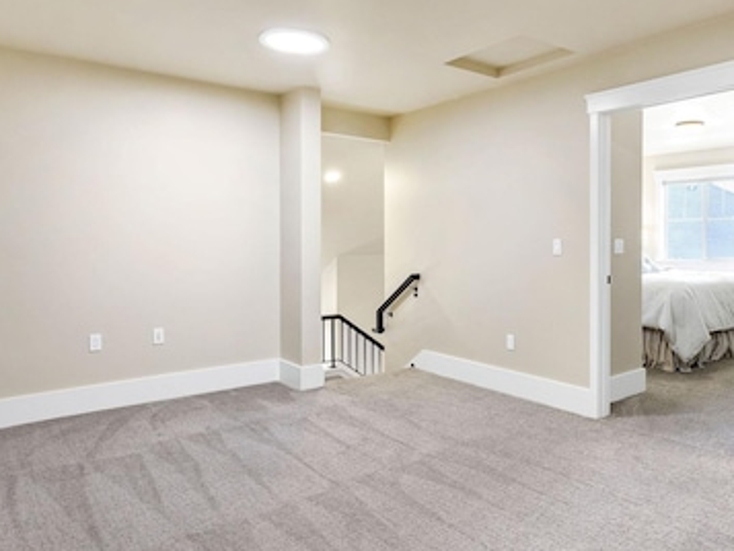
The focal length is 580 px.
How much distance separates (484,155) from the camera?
182 inches

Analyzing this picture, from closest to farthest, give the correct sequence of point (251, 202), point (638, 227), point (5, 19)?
point (5, 19), point (638, 227), point (251, 202)

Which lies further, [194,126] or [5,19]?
[194,126]

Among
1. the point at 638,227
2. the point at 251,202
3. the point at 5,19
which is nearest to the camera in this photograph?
the point at 5,19

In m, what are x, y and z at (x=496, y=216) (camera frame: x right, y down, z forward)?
(1.06, -0.47, 4.54)

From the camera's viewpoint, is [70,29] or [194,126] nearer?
[70,29]

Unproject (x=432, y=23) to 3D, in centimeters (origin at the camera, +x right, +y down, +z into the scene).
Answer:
(38, -141, 318)

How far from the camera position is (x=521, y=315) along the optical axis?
4.35 meters

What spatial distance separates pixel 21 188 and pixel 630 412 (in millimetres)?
4274

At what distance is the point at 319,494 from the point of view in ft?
9.39

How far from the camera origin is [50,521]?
282 centimetres

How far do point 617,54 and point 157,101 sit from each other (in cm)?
329

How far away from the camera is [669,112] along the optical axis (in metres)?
5.40

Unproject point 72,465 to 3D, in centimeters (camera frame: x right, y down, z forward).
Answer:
(-150, 100, 345)

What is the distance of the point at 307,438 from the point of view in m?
3.66

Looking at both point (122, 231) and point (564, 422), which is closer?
point (564, 422)

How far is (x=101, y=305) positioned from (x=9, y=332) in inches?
20.6

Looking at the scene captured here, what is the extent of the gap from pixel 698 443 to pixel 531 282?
1592mm

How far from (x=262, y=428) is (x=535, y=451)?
1737 millimetres

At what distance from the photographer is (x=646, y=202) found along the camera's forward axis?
27.6ft

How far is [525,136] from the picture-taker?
4.22 m

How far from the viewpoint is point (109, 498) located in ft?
9.83

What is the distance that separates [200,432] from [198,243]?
1538mm
